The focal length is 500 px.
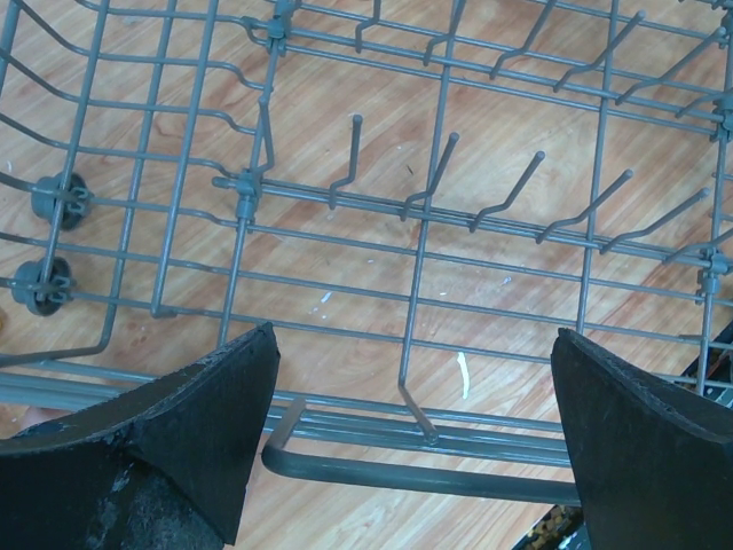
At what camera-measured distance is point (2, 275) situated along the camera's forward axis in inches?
13.20

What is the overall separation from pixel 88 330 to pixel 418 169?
24.0 cm

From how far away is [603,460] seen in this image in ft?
0.34

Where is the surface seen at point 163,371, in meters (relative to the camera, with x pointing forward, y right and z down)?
(0.332, -0.130, 0.062)

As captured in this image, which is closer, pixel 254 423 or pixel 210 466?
pixel 210 466

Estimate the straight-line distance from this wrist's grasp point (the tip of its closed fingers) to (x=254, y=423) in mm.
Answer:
51

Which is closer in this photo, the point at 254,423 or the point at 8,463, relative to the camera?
the point at 8,463

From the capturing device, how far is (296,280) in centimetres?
33.5

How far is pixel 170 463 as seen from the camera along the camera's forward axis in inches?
3.44

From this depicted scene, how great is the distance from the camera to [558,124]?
350 millimetres

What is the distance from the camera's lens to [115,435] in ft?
0.25

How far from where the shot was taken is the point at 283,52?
13.67 inches

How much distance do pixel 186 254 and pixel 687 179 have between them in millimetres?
364

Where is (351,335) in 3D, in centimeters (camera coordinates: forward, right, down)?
(32.9, -0.9, 4.0)

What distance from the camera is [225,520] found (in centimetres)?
11.2

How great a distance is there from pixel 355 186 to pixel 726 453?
0.988 ft

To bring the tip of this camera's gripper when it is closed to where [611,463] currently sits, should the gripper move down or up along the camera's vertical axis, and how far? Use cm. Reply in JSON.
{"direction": "down", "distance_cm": 2.1}

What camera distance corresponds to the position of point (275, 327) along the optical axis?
1.101 feet

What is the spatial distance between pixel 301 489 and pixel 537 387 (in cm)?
17.2

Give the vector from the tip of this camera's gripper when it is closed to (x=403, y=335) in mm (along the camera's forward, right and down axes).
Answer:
(187, 11, 22)

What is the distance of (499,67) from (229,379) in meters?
0.29

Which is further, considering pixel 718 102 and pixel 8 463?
pixel 718 102

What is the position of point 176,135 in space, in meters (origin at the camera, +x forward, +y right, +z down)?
(0.346, -0.126, -0.093)

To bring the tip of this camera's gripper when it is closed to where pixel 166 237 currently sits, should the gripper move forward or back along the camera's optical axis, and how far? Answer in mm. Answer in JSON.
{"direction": "forward", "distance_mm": 139}

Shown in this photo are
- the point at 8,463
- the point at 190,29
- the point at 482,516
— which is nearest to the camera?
the point at 8,463

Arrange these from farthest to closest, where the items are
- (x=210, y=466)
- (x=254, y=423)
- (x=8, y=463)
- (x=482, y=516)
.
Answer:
(x=482, y=516)
(x=254, y=423)
(x=210, y=466)
(x=8, y=463)

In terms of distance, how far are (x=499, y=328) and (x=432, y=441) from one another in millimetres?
175
